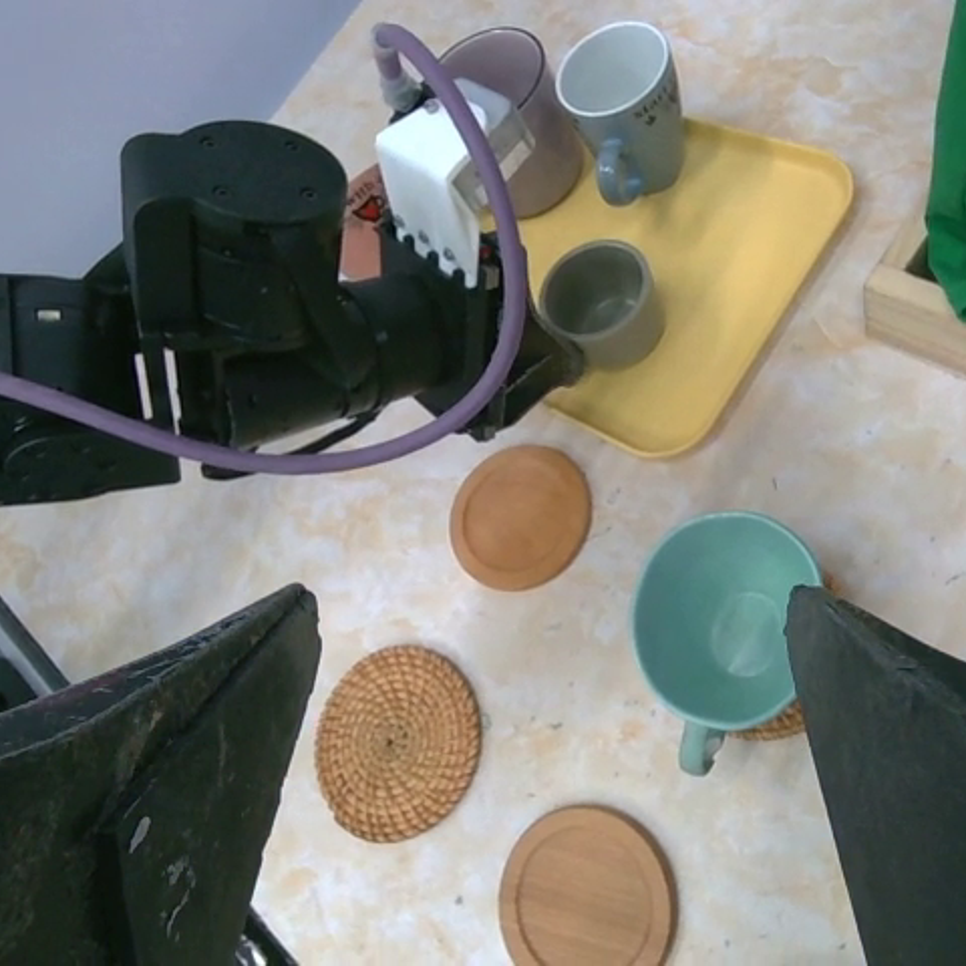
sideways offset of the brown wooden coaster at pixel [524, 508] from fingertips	0.026 metres left.
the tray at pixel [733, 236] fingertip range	0.398 metres.
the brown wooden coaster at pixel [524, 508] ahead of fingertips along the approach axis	0.214 metres.
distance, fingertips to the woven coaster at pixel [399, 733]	0.335 metres.
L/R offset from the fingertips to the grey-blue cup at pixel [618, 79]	0.031 metres right.
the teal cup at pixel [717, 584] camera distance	0.388 metres.
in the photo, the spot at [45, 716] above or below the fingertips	Below.
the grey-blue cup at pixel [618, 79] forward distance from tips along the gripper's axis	0.415 metres.
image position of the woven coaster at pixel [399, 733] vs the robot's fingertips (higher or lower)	Lower.
